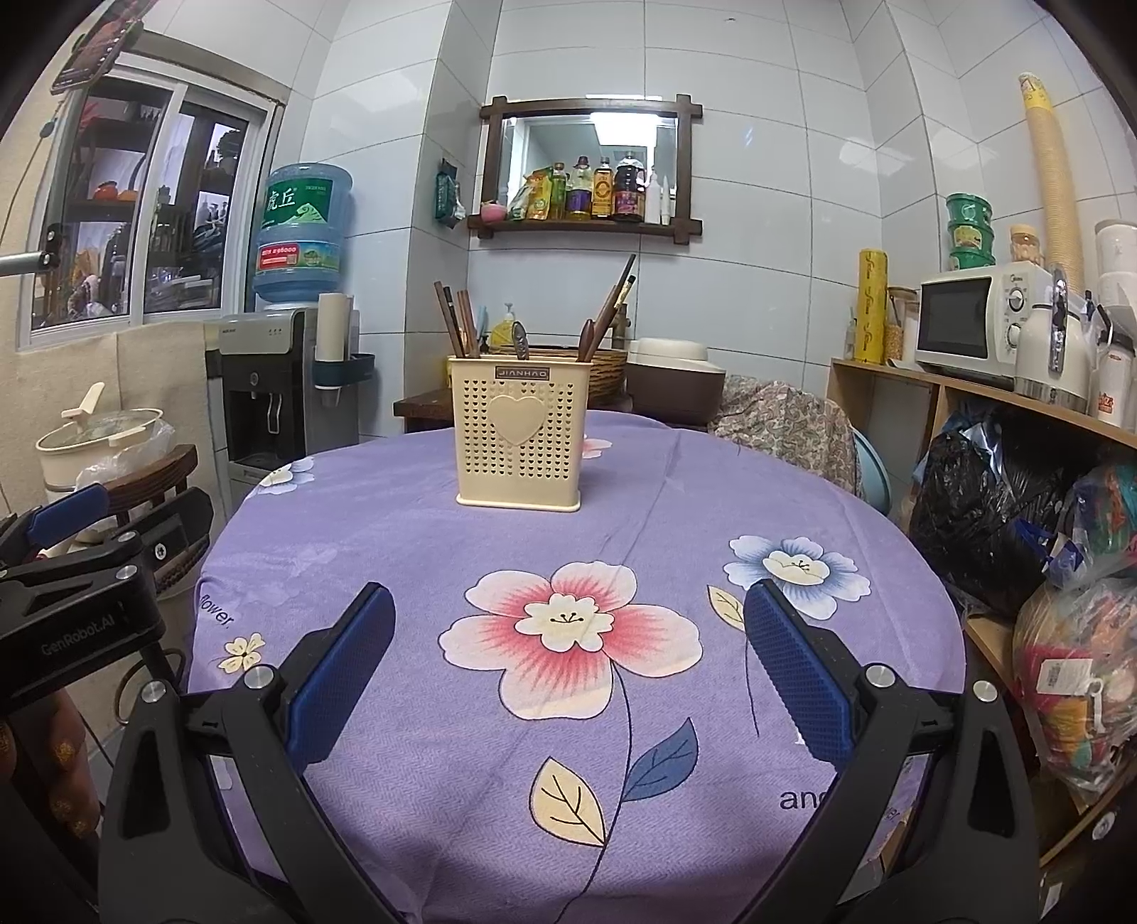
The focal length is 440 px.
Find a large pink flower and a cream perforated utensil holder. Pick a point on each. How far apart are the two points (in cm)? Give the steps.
Large pink flower: pixel (558, 633), depth ≈ 26.8 cm
Cream perforated utensil holder: pixel (519, 415), depth ≈ 42.7 cm
Gap in the image plane ≈ 16.1 cm
Depth gap = 42.7 - 26.8 = 15.9 cm
Distance = sqrt(gap in the image plane^2 + depth gap^2) = sqrt(16.1^2 + 15.9^2) = 22.6 cm
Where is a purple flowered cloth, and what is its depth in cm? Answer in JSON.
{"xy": [570, 739], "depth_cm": 18.4}
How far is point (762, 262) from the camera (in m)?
1.239
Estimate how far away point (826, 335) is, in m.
1.258
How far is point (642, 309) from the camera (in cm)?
135.5
